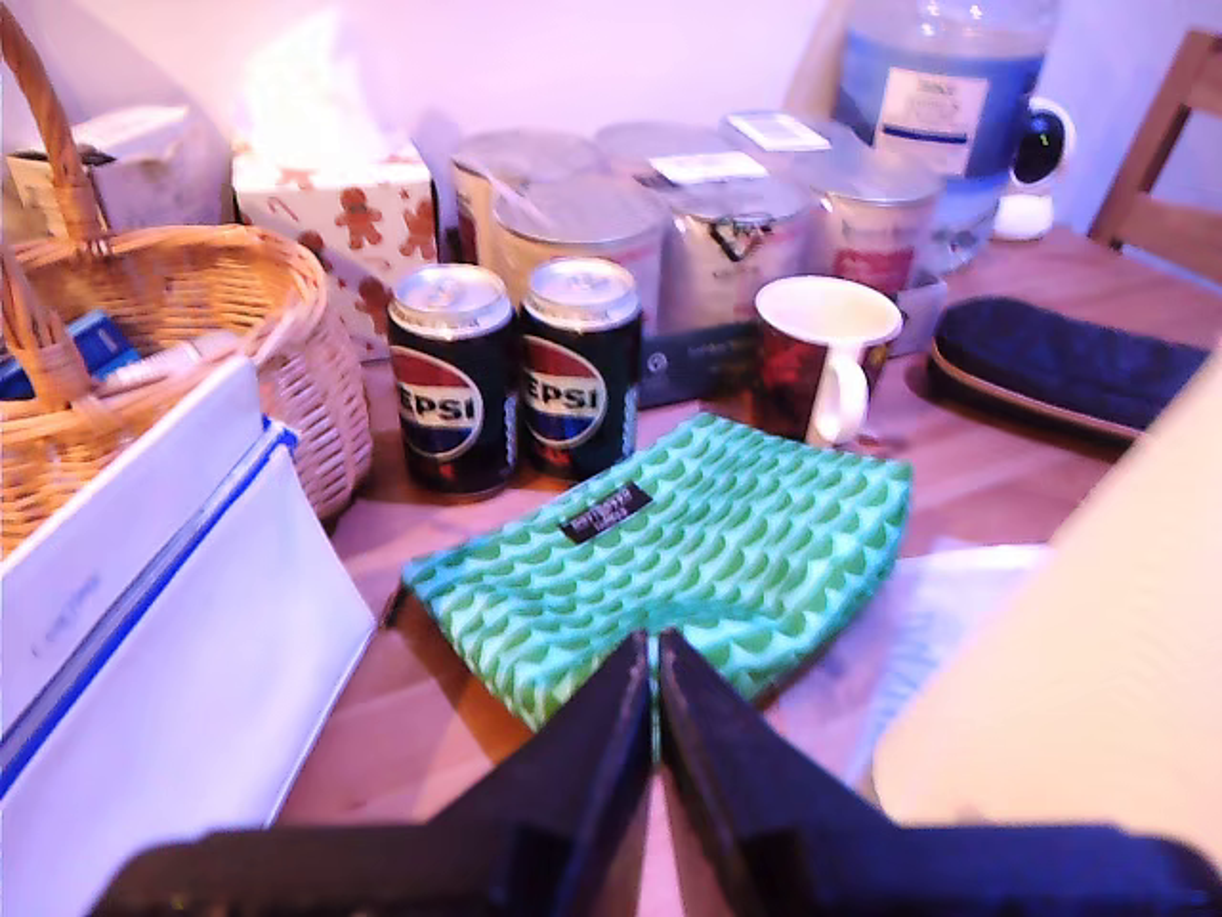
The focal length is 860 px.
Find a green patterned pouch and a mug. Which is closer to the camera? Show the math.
Green patterned pouch: pixel (669, 554), depth: about 42.1 cm
Mug: pixel (821, 352), depth: about 47.9 cm
Comparison: 42.1 < 47.9
Answer: green patterned pouch
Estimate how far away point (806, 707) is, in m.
0.375
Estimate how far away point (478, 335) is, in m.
0.417
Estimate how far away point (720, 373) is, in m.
0.563
